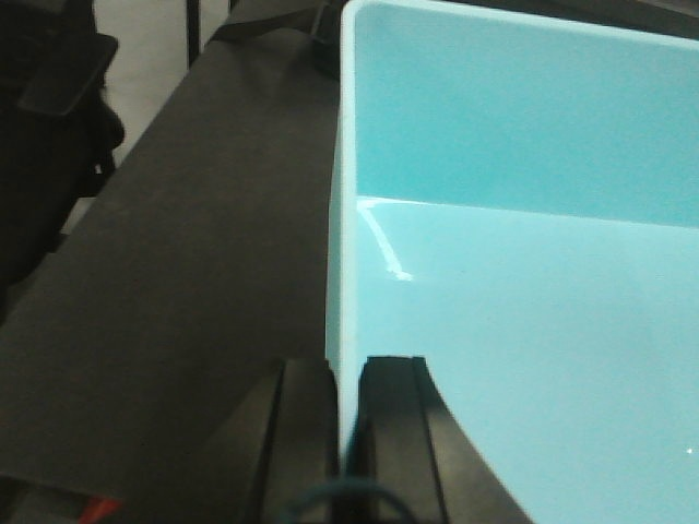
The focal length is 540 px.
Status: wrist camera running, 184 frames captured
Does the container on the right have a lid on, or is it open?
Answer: Open, with no lid
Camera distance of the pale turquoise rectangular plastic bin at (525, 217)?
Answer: approximately 26.4 centimetres
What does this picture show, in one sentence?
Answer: A gripper's dark fingers are positioned at the near left edge of a light turquoise plastic container on a dark surface, with what looks like a black chair in the background.
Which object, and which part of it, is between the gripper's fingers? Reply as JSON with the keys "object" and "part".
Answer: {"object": "light turquoise plastic container", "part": "side wall or rim"}
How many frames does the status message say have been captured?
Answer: 184 frames
